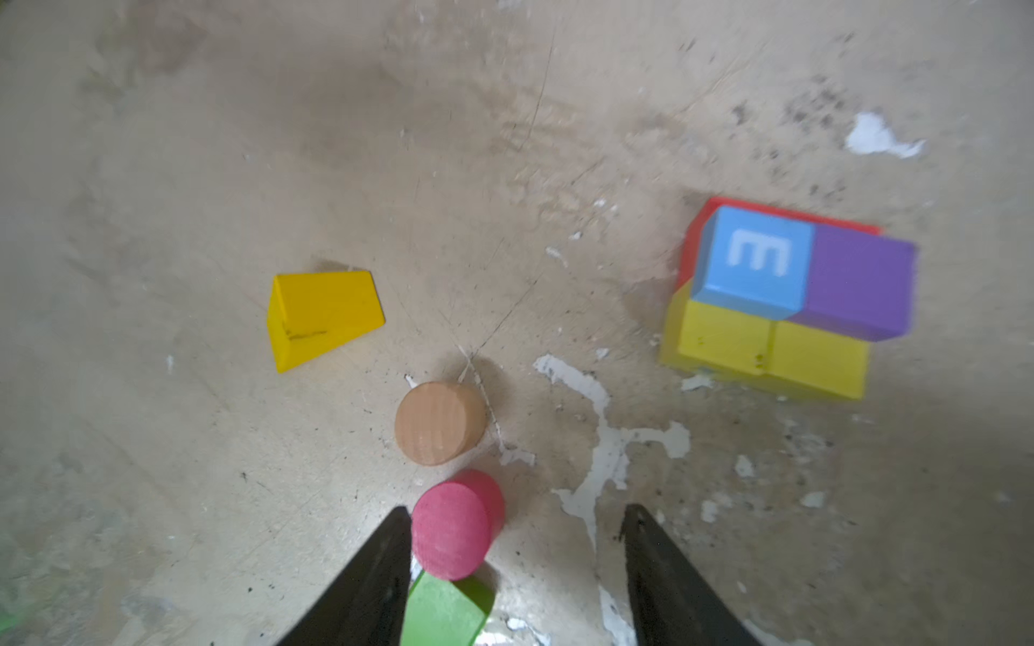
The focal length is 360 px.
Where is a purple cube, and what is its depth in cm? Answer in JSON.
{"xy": [859, 286], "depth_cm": 11.5}
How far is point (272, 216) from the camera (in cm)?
19.9
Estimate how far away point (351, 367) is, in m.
0.18
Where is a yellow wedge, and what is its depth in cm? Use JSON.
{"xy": [322, 319], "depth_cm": 16.0}
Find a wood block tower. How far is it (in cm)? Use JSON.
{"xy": [784, 296], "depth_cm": 11.7}
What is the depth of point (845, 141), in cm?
17.1
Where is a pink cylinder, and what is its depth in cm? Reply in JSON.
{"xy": [455, 528], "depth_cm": 12.8}
